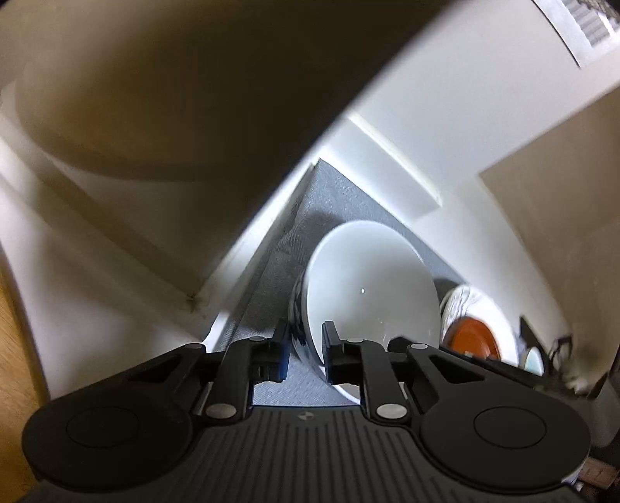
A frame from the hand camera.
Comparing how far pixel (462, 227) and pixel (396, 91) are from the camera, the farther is pixel (462, 227).
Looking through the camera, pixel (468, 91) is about 0.19 metres away.
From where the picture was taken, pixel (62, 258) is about 0.13 metres away.
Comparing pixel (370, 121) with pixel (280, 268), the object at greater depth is pixel (370, 121).
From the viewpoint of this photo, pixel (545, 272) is 0.46 metres away.
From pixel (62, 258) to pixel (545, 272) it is 0.73 metres.
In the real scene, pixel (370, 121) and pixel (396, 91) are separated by 0.04 metres, point to point.
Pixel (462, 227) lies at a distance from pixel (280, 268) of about 0.33 metres.
